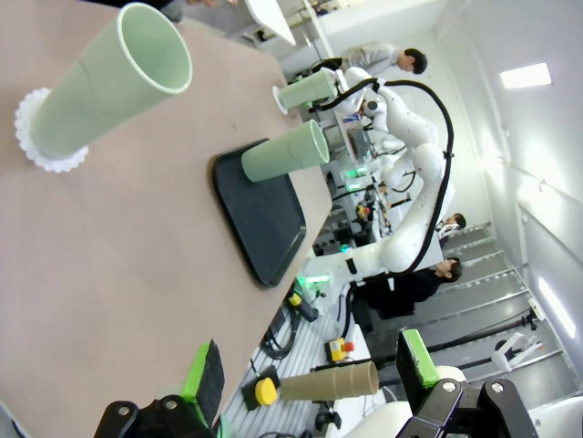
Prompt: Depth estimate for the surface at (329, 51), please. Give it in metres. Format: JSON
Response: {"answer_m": 3.52}

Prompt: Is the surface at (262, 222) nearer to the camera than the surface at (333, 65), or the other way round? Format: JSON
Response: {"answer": "surface at (262, 222)"}

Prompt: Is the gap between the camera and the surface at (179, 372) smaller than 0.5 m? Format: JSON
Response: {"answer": true}

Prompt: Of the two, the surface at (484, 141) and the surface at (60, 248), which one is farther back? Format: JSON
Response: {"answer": "surface at (484, 141)"}

